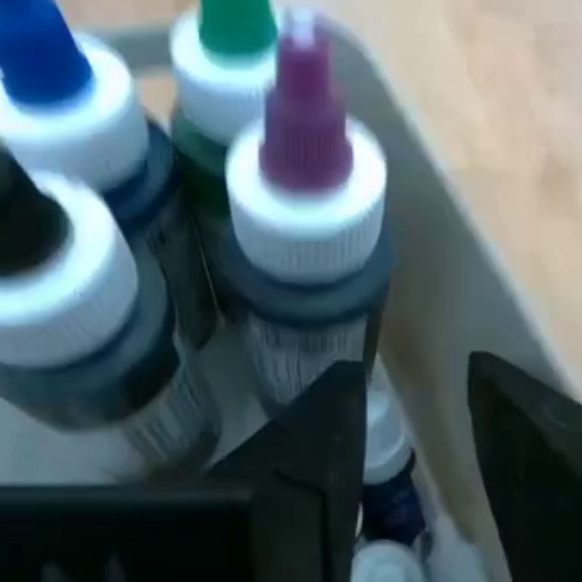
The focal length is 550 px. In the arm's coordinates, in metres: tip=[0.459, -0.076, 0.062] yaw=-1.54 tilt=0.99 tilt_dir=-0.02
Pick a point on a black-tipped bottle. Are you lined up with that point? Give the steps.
Black-tipped bottle: pixel (5, 276)
Spot straight below the gripper: (398, 433)
Error right in the image ≈ -0.063 m
Error up in the image ≈ -0.004 m
Image right, in the arm's axes = (cos(yaw), sin(yaw)) = (cos(-1.54), sin(-1.54)) = (0.031, -1.000)
Image up, in the arm's axes = (-sin(yaw), cos(yaw)) = (1.000, 0.031)
Move = error right × image right + error up × image up = -0.063 × (0.031, -1.000) + (-0.004) × (1.000, 0.031) = (-0.006, 0.063) m
Goal = tip + move = (0.459, -0.076) + (-0.006, 0.063) = (0.453, -0.013) m
Length of the move = √((-0.006)² + 0.063²) = 0.063 m
Lined up (within 0.02 m)? 0.063 ≥ 0.02, so no
